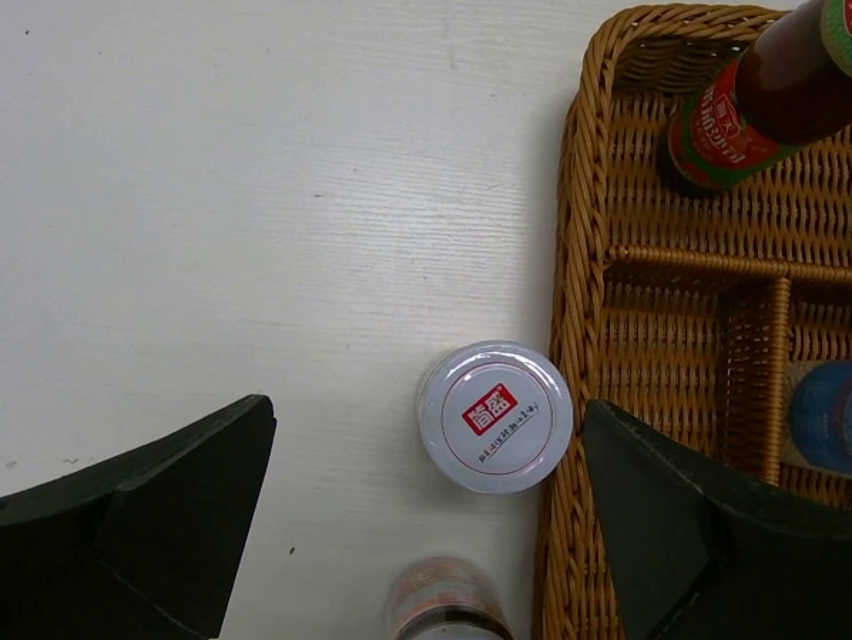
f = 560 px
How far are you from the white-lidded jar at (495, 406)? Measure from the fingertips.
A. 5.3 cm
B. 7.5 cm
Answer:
B
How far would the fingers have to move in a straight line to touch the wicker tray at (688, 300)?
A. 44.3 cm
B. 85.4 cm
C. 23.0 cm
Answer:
C
